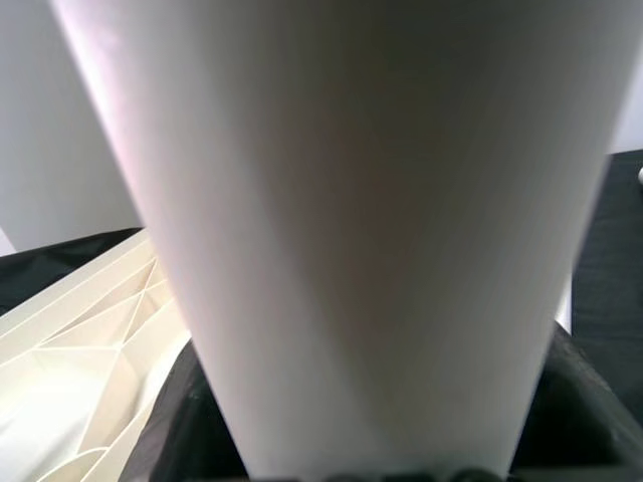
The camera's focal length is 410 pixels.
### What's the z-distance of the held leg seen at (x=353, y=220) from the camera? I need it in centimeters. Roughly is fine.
4

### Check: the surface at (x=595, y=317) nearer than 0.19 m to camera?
no

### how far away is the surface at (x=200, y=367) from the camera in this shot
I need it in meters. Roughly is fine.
0.07

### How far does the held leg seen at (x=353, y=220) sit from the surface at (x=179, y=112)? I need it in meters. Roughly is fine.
0.02

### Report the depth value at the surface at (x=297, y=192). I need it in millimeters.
41

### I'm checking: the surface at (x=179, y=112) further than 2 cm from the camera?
yes

